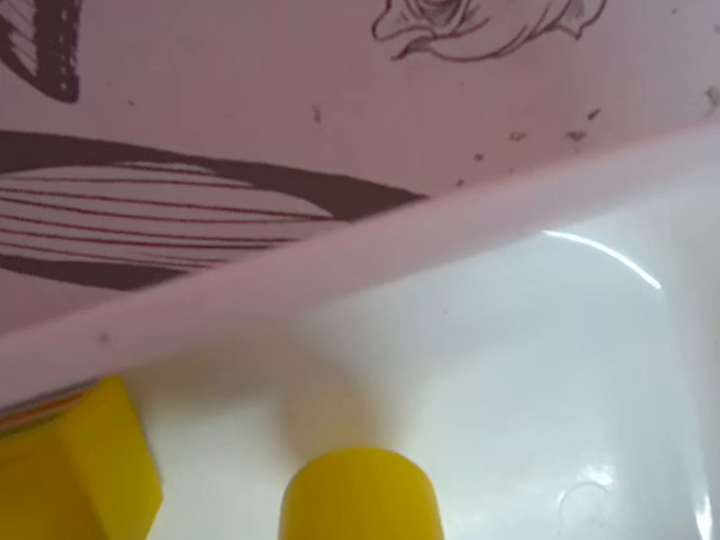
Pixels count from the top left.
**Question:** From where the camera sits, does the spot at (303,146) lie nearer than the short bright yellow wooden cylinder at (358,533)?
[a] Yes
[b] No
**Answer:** b

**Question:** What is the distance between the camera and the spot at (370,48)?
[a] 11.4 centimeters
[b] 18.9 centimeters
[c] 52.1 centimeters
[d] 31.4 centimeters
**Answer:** a

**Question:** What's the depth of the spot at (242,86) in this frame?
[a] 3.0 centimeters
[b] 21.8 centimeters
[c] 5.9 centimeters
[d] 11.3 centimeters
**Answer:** d

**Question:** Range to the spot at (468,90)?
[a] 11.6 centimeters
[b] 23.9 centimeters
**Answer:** a

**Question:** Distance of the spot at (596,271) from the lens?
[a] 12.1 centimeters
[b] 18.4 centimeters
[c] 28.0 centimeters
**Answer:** a

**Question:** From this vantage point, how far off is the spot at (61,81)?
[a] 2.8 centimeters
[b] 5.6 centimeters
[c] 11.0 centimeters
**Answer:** c

